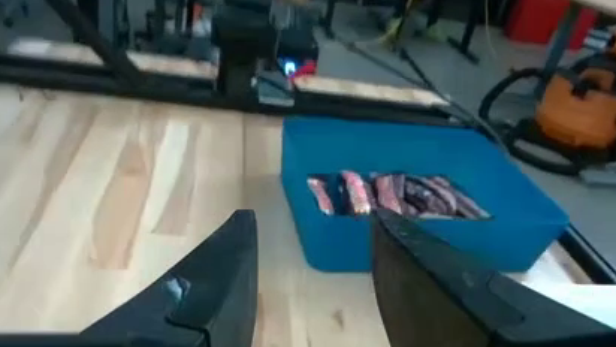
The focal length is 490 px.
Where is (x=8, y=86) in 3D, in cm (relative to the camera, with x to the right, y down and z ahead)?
(-40.2, -11.7, 62.5)

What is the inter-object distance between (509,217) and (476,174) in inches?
3.12

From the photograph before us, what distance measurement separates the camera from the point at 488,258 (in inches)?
18.31

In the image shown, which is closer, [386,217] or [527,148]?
[386,217]

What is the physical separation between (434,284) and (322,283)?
35.7cm

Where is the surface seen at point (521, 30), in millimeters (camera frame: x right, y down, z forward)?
(1917, -1292, 4440)

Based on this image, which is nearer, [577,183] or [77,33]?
[77,33]

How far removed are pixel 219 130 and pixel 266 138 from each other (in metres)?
0.063

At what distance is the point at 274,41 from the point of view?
0.635m

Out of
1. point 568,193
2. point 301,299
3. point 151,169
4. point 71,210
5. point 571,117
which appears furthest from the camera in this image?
point 571,117

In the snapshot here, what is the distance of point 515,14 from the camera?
14.473ft

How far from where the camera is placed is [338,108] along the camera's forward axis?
0.729m

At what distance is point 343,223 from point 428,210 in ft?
0.495

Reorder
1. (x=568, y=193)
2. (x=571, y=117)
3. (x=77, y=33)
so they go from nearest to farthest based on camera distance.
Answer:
(x=77, y=33) < (x=568, y=193) < (x=571, y=117)

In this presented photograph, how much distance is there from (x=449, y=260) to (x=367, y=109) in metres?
0.675

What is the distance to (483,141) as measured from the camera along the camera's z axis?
0.602m

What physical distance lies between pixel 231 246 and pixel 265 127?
0.589m

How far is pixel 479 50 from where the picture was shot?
4482 mm

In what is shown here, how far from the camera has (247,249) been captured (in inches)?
3.31

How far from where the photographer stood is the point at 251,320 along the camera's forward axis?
94 millimetres

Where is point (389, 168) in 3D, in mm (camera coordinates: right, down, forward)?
(98, -7, 600)

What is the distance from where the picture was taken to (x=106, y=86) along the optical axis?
2.141 feet

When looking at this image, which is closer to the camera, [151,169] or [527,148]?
[151,169]
